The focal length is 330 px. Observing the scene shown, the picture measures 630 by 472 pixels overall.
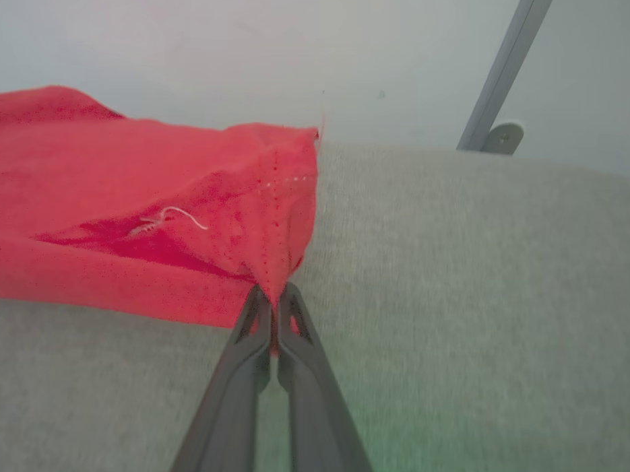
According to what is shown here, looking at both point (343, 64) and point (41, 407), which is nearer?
point (41, 407)

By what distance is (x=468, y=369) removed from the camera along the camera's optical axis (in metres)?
0.17

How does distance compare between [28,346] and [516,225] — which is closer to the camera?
[28,346]

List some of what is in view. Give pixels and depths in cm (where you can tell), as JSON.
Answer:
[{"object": "garment", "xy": [42, 194], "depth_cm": 19.7}, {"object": "pale wall", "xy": [176, 47]}]

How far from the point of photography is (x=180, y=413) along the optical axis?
0.448 ft

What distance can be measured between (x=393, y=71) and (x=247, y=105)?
0.484 feet

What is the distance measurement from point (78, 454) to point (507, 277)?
0.23 meters

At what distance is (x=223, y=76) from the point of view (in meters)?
0.32

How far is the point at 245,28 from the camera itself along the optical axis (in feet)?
0.95

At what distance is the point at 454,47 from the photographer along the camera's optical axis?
318mm

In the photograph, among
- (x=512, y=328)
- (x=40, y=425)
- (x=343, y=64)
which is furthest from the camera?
(x=343, y=64)

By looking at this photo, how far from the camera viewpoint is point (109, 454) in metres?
0.12

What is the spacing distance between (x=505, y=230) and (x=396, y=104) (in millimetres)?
186

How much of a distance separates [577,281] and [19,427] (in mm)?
293

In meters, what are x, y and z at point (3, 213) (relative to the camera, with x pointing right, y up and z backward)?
(-0.199, 0.014, -0.184)

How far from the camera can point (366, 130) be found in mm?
373

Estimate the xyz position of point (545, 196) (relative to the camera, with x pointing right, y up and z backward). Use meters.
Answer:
(0.157, 0.027, -0.247)

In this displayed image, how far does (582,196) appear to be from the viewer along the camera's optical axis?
0.820 feet
